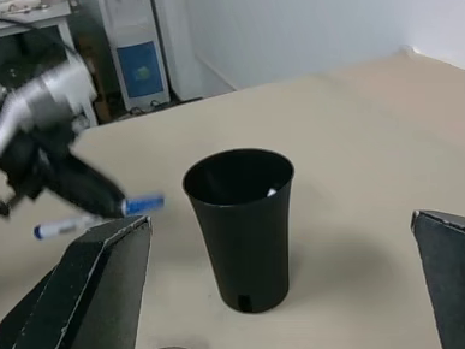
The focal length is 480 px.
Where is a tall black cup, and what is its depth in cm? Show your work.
Position in the image: (237, 188)
Opposite edges: (232, 308), (240, 149)
Size in the image = √((240 − 232)² + (308 − 149)²) = 159 px
Real size ≈ 12.3 cm
Depth = focal length × real size / size in the image = 480 × 12.3 / 159 = 37.1 cm
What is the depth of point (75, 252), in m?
0.08
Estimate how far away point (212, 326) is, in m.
0.36
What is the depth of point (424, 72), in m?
0.75
